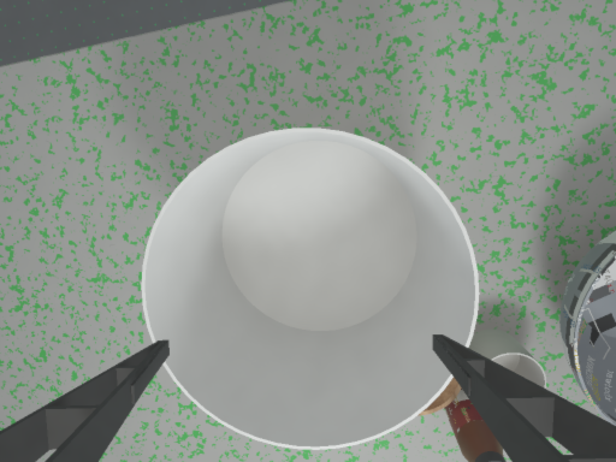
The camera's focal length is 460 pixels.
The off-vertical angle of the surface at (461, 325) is 2 degrees.
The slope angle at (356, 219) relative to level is 0 degrees.
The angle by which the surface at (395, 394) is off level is 88 degrees.
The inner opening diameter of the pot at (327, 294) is 23.5 cm.
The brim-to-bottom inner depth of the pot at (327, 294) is 19.8 cm.
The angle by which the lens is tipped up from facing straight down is 12 degrees.
